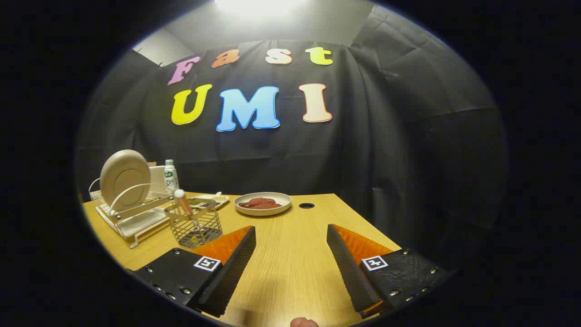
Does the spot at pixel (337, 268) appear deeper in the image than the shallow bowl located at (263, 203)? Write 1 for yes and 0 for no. 0
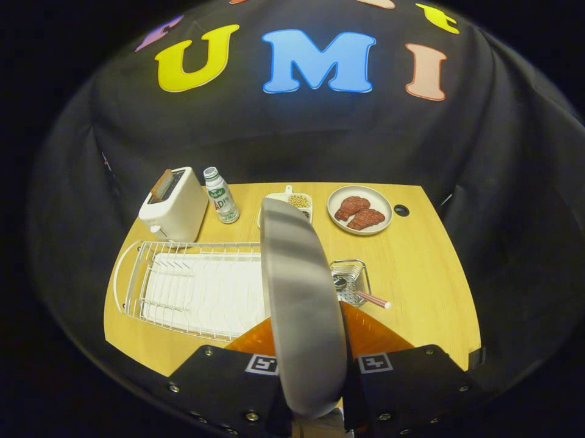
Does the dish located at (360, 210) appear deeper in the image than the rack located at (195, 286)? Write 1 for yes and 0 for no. 1
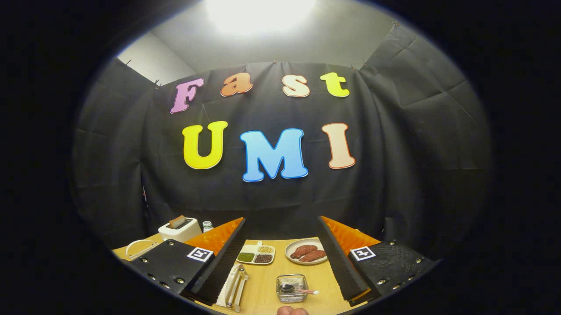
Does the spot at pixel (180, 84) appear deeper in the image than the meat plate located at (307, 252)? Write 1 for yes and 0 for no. 1
